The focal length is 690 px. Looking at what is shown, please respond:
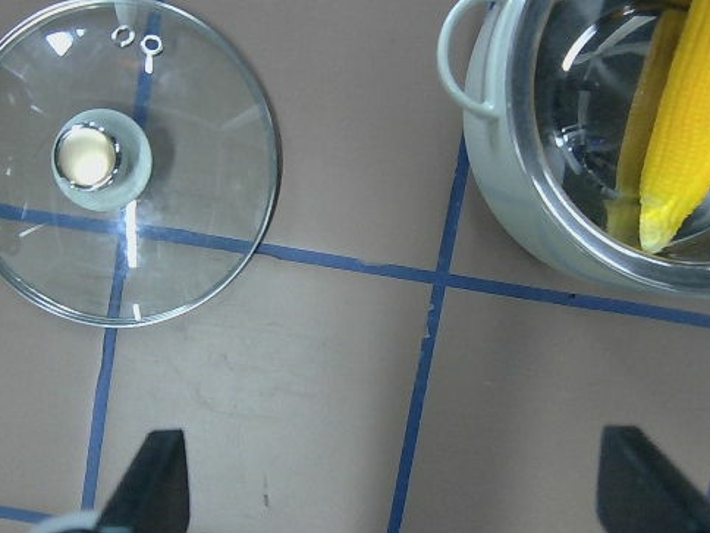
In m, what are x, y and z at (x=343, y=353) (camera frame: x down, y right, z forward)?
(0.066, -0.008, 0.520)

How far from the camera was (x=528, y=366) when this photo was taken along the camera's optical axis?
0.522 m

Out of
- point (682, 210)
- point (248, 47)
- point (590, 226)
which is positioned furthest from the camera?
point (248, 47)

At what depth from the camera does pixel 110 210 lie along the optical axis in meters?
0.508

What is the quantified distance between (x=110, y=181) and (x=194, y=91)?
0.099 metres

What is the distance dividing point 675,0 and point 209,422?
44.5 cm

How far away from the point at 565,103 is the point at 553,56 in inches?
1.30

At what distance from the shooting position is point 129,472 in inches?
4.82

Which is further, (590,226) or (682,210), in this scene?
(682,210)

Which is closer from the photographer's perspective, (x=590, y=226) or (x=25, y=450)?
(x=590, y=226)

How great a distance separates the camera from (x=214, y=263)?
51.3 centimetres

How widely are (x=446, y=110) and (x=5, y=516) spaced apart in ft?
1.513

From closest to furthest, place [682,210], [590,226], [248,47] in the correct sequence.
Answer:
[590,226] < [682,210] < [248,47]

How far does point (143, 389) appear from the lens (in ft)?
1.708

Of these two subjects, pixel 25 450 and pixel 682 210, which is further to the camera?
pixel 25 450

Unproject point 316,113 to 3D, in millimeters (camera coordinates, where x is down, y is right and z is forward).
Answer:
(-111, -29, 504)

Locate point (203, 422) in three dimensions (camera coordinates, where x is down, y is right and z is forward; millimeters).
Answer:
(120, -117, 523)

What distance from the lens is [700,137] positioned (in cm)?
42.3

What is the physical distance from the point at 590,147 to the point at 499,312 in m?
0.134

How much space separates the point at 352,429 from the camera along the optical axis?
20.67 inches

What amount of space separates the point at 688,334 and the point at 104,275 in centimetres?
44.2

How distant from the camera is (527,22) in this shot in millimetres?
370

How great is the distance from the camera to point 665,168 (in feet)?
1.417
